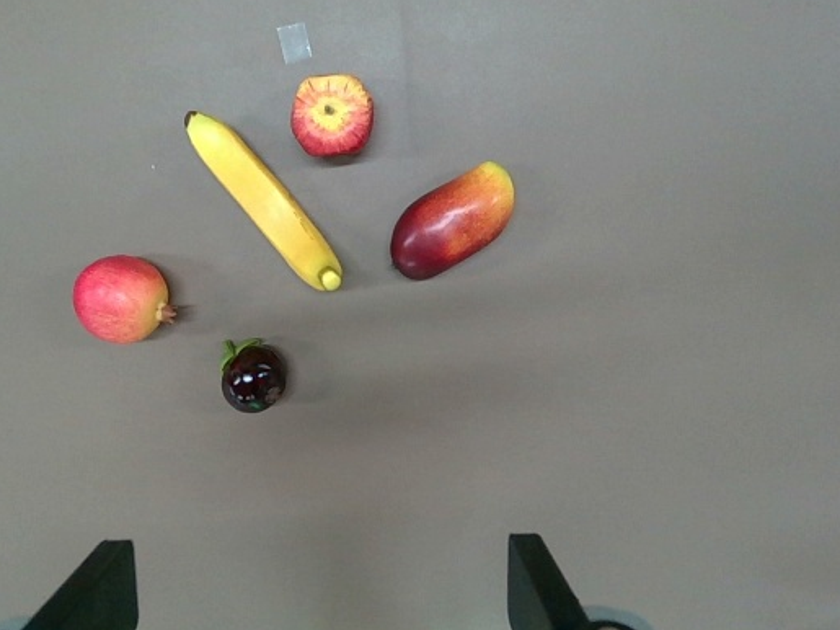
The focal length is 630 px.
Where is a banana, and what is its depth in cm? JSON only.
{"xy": [250, 181], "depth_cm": 53.4}
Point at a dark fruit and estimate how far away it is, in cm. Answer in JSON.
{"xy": [253, 369], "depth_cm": 55.6}
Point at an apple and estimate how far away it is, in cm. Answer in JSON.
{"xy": [333, 110], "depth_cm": 49.4}
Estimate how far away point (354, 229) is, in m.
0.576
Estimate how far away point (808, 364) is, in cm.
59.4
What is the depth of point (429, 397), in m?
0.612
